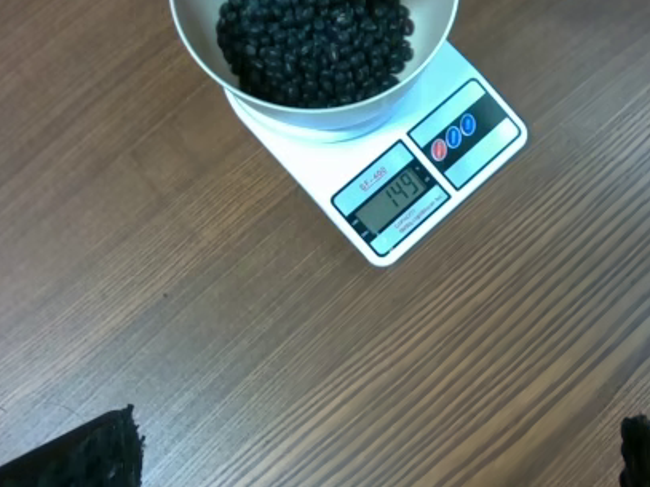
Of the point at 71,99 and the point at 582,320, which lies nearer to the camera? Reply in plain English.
Pretty sure it's the point at 582,320.
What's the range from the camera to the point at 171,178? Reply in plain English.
Close to 40.0cm.
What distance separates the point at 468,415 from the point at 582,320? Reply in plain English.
Straight line: 10.7cm.
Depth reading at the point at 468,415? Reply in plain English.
I'd estimate 34.8cm.
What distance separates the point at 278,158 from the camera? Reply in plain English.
It's about 37.2cm away.
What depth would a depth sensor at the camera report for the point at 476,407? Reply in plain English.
The depth is 34.8cm.
